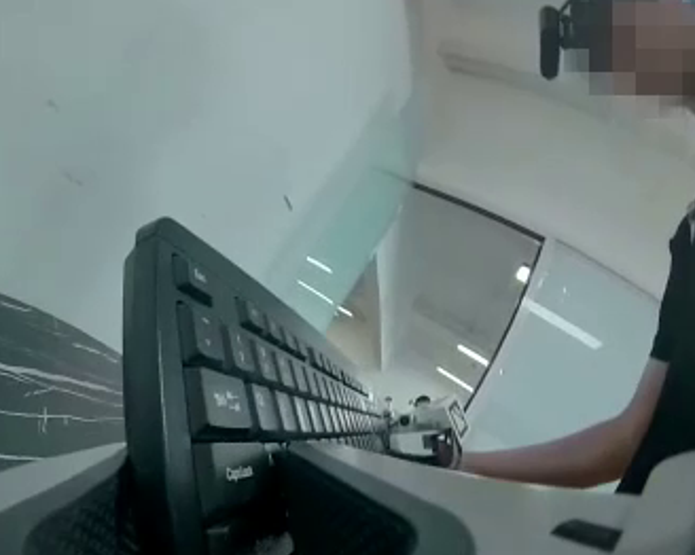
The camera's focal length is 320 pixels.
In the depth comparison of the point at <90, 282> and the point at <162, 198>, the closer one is the point at <90, 282>.
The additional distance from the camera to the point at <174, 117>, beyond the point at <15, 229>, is 245mm.
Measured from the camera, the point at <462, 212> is 2408mm away.
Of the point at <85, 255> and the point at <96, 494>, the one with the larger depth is the point at <85, 255>.
